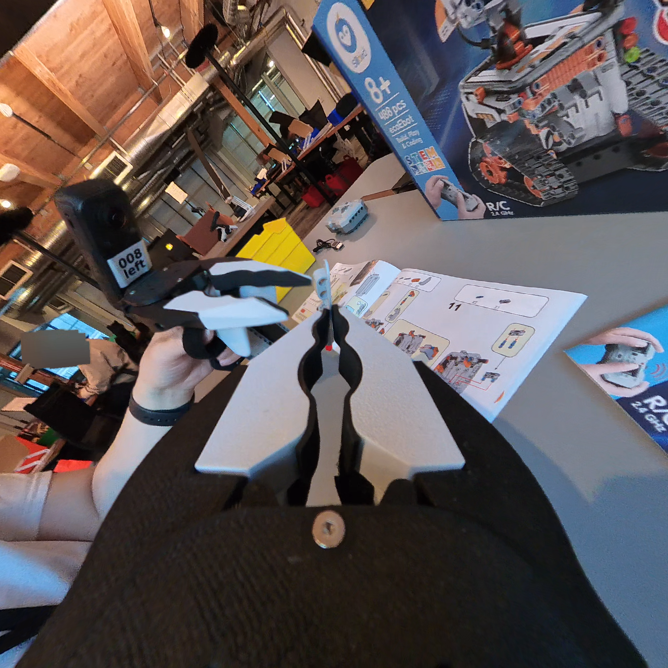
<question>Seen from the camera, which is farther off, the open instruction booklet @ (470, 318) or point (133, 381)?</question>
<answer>point (133, 381)</answer>
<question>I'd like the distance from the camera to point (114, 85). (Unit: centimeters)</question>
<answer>477.2 cm</answer>
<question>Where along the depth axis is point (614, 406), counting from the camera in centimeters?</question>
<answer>13.4 cm</answer>
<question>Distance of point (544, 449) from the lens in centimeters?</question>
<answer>14.2 cm</answer>
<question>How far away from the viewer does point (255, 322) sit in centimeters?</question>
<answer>20.2 cm</answer>
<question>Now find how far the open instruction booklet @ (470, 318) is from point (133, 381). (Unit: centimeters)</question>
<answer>368.3 cm</answer>
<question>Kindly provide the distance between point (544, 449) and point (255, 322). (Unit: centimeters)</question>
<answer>18.6 cm</answer>
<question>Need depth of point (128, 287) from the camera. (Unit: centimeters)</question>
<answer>25.1 cm</answer>
